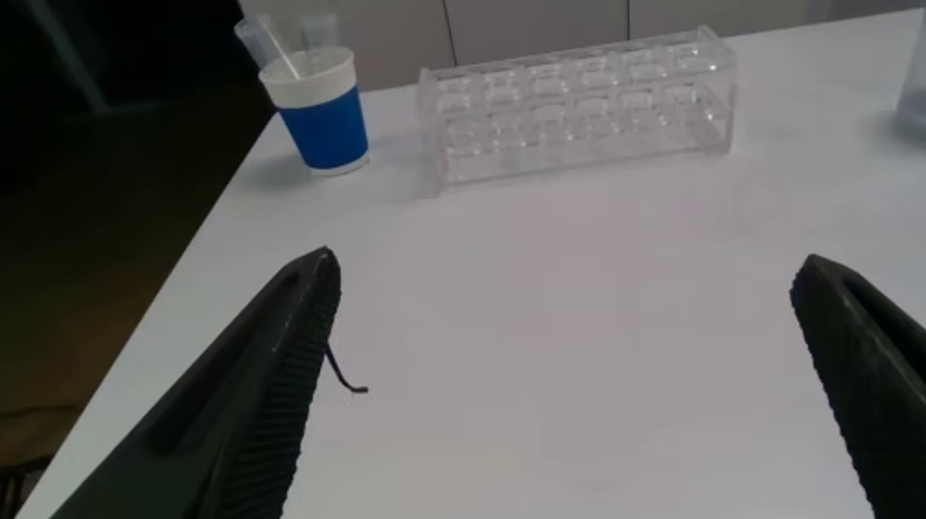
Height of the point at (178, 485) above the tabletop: 19.1 cm
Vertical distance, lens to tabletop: 24.8 cm
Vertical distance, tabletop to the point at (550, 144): 2.1 cm
